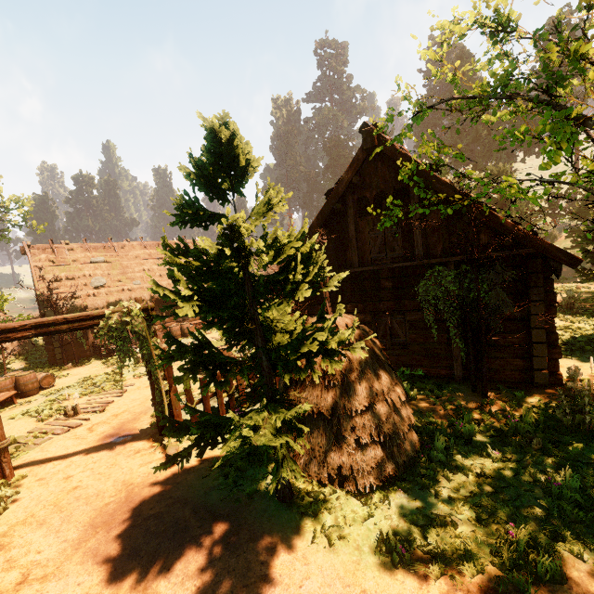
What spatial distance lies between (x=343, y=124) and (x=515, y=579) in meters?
87.3

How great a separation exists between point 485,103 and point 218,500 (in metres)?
9.68

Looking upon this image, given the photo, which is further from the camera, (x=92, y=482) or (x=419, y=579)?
(x=92, y=482)

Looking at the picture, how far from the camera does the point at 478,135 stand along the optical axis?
169 feet

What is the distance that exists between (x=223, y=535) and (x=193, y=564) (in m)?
0.53

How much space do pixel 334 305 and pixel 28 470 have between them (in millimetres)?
9468

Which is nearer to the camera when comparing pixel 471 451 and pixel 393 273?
pixel 471 451

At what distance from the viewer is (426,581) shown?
13.1 feet

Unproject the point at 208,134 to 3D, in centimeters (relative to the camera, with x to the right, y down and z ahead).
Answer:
(-119, -219, 399)

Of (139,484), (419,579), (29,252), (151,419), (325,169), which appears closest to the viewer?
(419,579)

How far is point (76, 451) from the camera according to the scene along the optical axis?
8.00 metres

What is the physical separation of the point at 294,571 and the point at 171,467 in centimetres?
365

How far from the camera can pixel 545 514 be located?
469 centimetres

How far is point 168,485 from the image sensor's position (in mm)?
6059

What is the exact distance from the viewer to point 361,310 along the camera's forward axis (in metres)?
10.2

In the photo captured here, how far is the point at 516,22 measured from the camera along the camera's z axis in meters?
5.46

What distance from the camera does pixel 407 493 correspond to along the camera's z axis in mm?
5449

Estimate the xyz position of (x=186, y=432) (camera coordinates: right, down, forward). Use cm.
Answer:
(-175, 215, 470)

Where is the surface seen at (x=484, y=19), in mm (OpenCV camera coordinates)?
(3572, -5291, 5672)

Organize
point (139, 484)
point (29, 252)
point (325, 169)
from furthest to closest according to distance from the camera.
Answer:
1. point (325, 169)
2. point (29, 252)
3. point (139, 484)

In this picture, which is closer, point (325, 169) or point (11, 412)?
point (11, 412)

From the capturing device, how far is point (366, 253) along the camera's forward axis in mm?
10211

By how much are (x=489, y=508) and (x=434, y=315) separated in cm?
467
